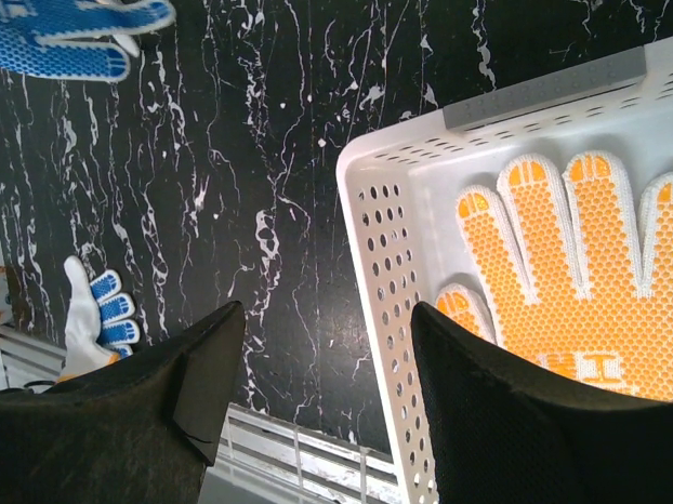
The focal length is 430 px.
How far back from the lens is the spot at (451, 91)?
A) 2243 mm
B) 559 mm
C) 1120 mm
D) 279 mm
D

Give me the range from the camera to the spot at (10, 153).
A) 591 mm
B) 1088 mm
A

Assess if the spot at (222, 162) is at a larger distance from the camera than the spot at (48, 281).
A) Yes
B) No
B

